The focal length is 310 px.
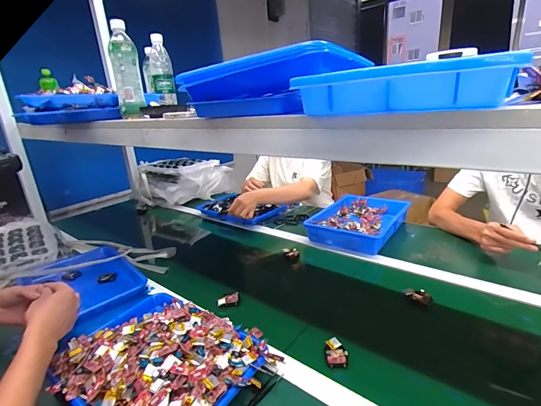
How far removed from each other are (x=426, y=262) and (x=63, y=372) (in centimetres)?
82.3

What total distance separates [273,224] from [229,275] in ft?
2.39

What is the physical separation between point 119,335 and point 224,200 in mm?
768

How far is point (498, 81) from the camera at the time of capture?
10.28 inches

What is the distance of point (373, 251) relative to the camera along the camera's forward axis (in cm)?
84.8

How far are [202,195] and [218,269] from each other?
17.78 inches

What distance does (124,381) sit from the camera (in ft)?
1.47

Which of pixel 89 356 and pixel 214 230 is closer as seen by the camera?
pixel 89 356

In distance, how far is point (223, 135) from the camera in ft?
1.75

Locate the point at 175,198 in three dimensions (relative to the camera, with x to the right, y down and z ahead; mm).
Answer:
(-410, -21, 1327)

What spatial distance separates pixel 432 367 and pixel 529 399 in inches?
10.54

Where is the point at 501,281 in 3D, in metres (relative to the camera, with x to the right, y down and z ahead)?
(0.591, 0.200, 0.786)

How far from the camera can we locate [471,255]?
84.2 cm

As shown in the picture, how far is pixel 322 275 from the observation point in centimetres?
143.4

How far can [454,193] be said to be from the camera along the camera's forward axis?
1.01 m

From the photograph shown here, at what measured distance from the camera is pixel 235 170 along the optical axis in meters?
1.51

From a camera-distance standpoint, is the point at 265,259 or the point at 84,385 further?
the point at 265,259

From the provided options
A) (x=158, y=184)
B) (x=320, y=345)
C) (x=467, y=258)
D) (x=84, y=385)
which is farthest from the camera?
(x=158, y=184)

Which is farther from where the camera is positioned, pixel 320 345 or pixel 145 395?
pixel 320 345

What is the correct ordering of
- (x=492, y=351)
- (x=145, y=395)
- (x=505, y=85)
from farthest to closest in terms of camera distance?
1. (x=492, y=351)
2. (x=145, y=395)
3. (x=505, y=85)

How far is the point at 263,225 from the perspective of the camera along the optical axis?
1089 millimetres

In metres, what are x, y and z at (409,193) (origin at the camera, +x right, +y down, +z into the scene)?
(1.183, -0.081, 2.614)

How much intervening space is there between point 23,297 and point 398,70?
72.3cm
